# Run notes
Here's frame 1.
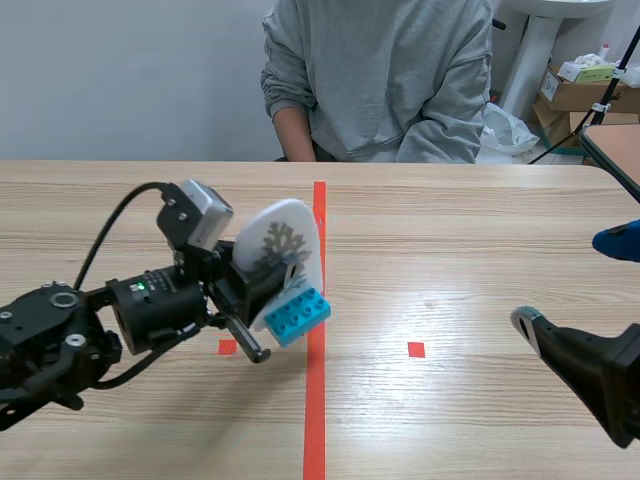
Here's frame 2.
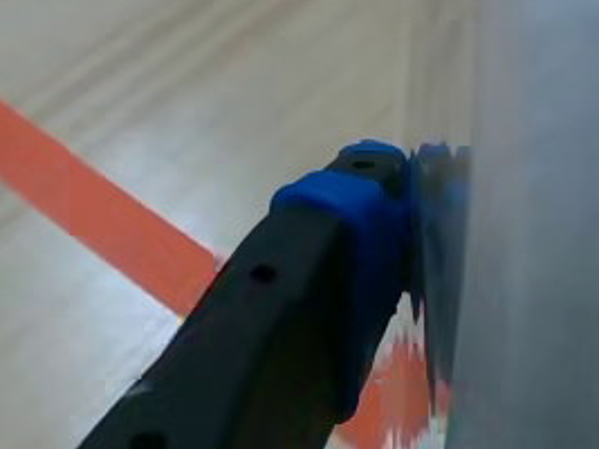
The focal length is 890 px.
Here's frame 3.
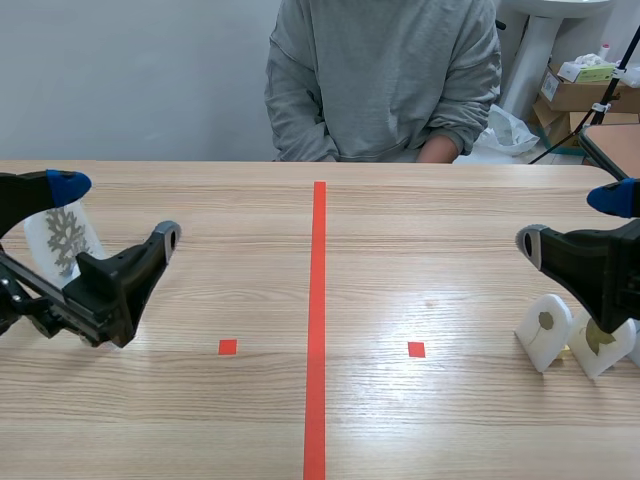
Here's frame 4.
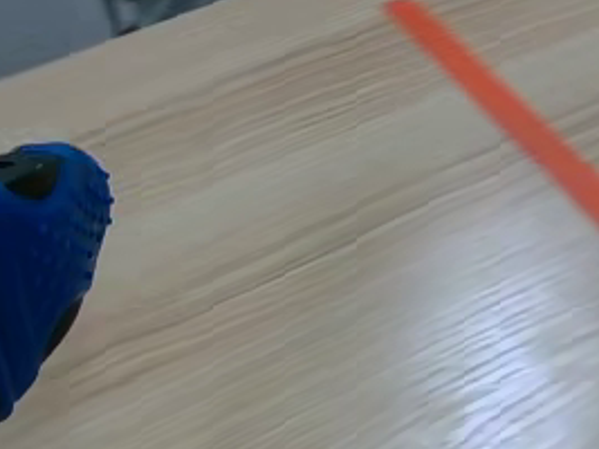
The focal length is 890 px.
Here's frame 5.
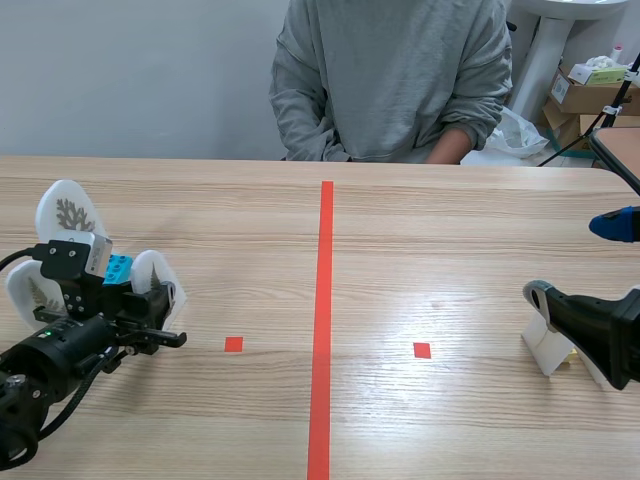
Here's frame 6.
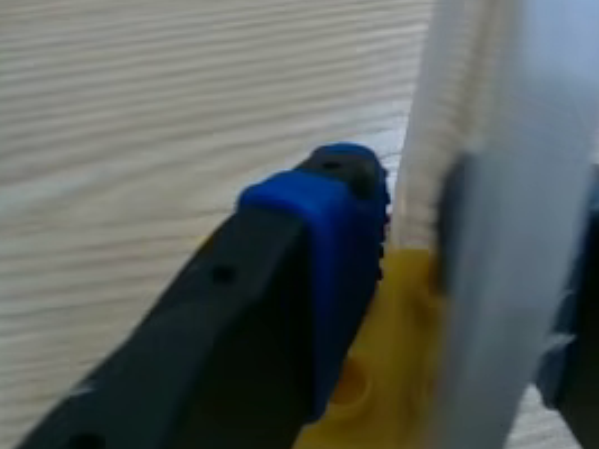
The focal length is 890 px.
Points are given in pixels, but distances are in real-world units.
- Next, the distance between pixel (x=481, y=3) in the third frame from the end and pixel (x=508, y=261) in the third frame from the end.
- 7 inches
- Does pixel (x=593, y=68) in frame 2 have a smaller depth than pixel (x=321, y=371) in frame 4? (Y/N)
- Y
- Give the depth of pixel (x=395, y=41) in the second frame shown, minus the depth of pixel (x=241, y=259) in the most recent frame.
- 7 inches
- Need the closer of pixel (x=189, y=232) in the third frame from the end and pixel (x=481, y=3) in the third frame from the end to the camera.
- pixel (x=189, y=232) in the third frame from the end
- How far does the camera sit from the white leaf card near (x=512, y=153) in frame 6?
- 3 inches
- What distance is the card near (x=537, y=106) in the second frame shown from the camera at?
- 2 inches
